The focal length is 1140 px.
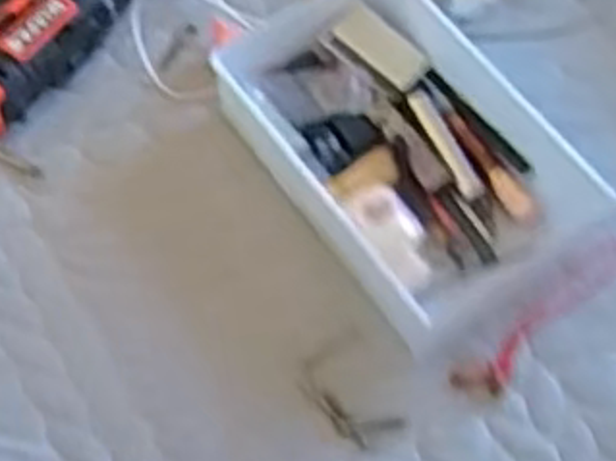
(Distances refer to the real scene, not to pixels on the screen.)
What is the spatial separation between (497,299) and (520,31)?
207 millimetres

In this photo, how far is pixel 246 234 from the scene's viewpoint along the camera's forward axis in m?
0.71

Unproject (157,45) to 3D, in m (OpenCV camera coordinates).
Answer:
(-0.105, -0.129, 0.779)

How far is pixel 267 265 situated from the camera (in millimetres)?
699

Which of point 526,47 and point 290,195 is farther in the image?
point 526,47

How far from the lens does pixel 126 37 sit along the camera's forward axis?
2.534 ft

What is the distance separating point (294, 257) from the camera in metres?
0.70

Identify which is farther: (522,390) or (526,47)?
(526,47)

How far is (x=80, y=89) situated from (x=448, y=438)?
32.7 centimetres

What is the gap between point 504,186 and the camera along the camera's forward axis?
724mm

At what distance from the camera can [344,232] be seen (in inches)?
26.61

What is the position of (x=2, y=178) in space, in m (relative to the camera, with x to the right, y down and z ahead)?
(-0.195, -0.033, 0.714)

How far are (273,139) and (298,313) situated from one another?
10.6 centimetres

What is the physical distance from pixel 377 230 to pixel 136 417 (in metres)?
0.18

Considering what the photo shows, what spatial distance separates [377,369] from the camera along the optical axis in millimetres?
676

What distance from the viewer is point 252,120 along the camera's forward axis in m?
0.69

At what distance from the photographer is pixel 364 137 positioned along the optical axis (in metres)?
0.74

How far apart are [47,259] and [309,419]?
7.45 inches

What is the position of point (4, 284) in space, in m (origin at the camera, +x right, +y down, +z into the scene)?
(-0.185, 0.033, 0.686)

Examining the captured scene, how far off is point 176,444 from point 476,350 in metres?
0.19
